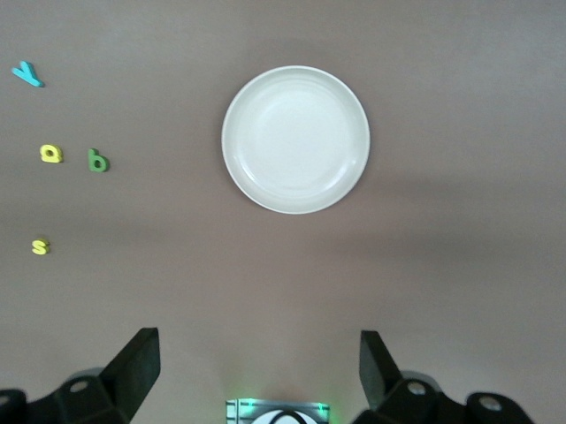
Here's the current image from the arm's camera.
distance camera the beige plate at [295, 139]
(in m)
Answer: 0.475 meters.
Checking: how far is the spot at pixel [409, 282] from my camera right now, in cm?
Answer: 54.5 centimeters.
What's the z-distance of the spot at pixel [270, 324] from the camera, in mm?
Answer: 577 millimeters.
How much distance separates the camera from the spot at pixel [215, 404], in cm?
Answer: 63.7 centimeters.
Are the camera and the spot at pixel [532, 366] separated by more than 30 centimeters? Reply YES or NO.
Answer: YES.
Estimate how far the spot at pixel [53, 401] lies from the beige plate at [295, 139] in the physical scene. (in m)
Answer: 0.416 meters.
